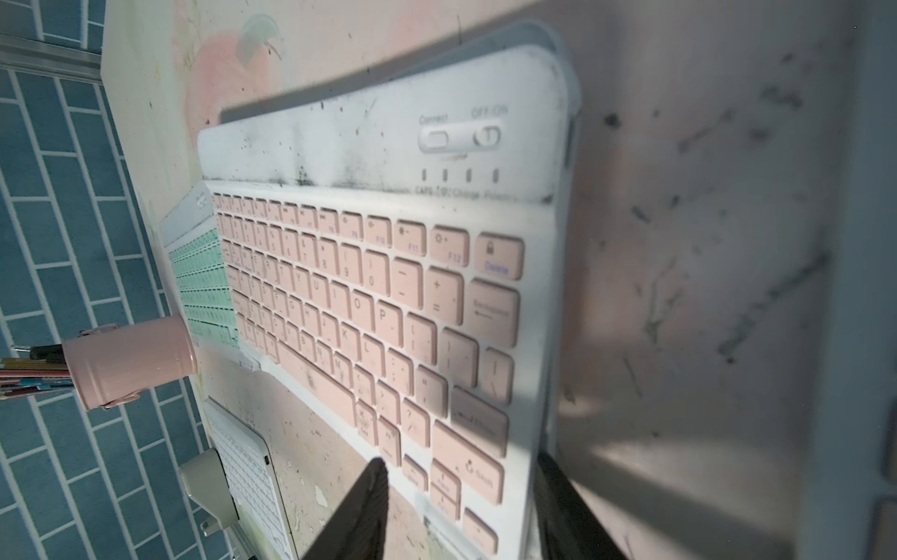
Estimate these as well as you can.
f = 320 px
side offset from the jaws to the pink keypad at pixel 368,299: left: 0.033 m
forward reach from the jaw tips to the pink keypad at pixel 368,299: 0.043 m
